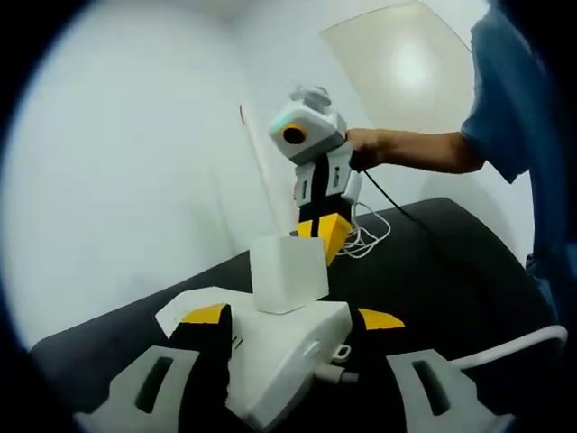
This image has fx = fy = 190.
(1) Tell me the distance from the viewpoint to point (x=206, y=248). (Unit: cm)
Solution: Roughly 58.8 cm from the viewpoint.
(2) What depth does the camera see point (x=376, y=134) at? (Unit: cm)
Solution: Around 22.4 cm.
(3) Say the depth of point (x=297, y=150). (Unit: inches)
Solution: Somewhere near 8.2 in.
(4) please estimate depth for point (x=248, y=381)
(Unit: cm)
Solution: Roughly 6.4 cm from the viewpoint.
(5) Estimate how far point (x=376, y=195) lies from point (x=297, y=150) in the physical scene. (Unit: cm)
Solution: It's about 56.1 cm.
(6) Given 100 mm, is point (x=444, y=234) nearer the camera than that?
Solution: No.
